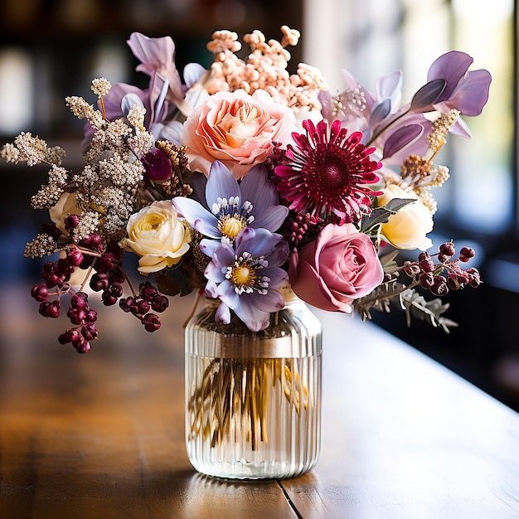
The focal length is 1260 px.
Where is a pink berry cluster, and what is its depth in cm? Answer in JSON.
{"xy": [100, 283], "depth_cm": 92.4}
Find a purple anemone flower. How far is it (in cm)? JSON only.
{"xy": [232, 206], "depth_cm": 93.4}
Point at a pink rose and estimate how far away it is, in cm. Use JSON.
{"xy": [235, 130], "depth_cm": 93.3}
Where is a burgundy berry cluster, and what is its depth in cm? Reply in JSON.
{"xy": [77, 300], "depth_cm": 90.7}
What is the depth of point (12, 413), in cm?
126.3
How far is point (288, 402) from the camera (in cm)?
99.3
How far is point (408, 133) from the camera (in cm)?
99.1
